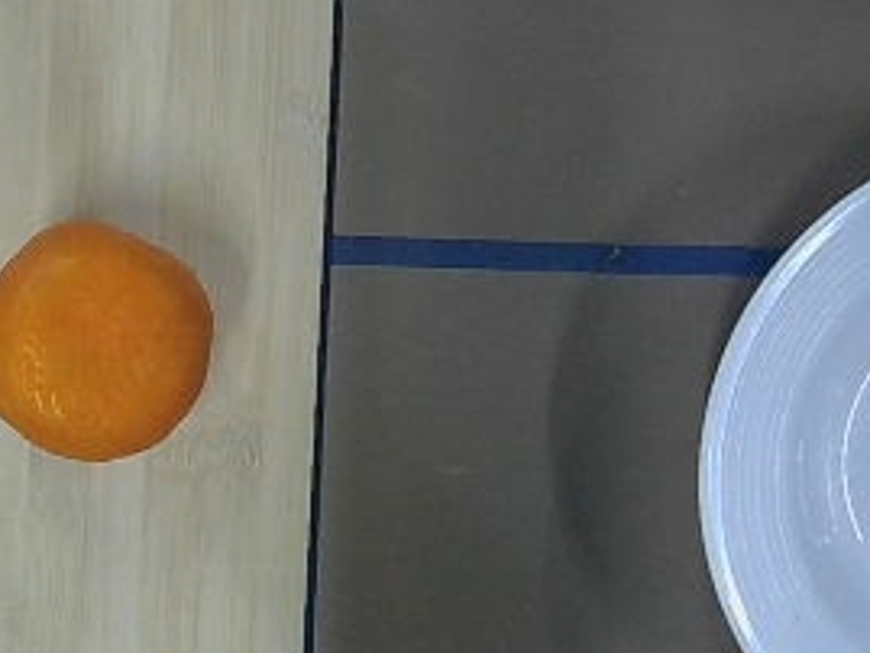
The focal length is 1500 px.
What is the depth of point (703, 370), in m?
0.508
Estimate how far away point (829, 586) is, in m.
0.492
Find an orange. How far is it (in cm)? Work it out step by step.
Position in the image: (92, 315)
Edge pixels: (48, 451), (138, 236)
Apparent size = √((138 - 48)² + (451 - 236)²) = 233 px
Actual size ≈ 6.9 cm
Depth = focal length · actual size / apparent size = 1500 · 6.9 / 233 = 44.4 cm
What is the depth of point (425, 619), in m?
0.512
